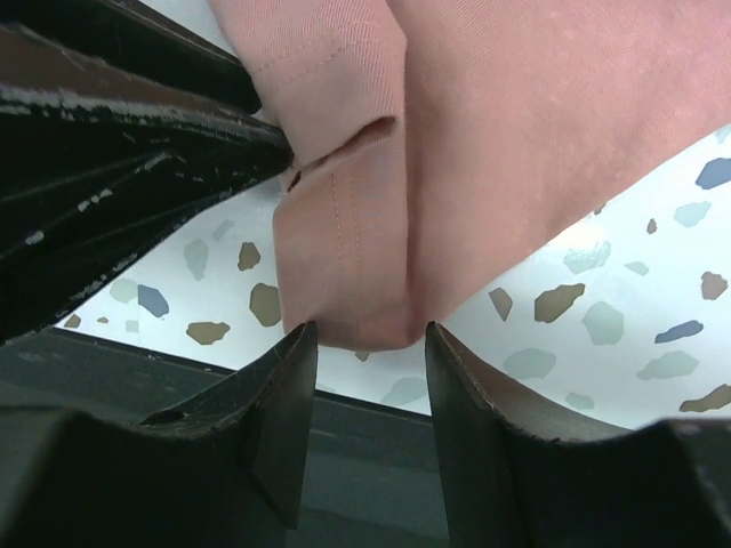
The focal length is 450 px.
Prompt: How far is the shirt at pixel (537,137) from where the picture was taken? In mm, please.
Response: 143 millimeters

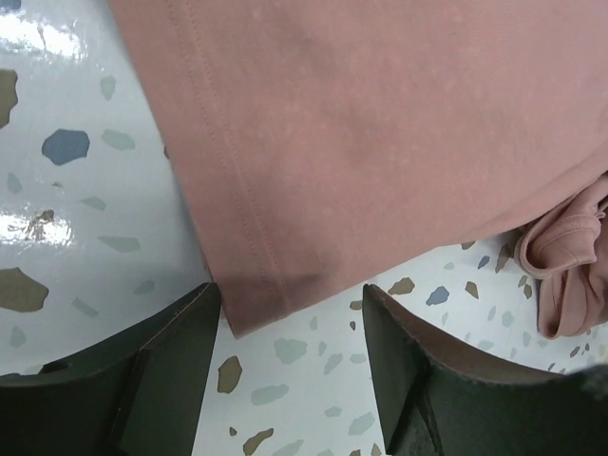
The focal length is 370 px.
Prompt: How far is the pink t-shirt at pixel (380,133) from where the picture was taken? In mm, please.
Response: 167 millimeters

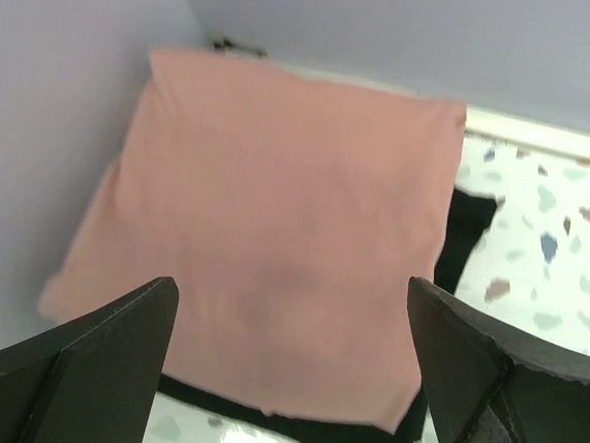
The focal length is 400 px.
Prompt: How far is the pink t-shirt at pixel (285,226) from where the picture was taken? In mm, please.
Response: 262 millimeters

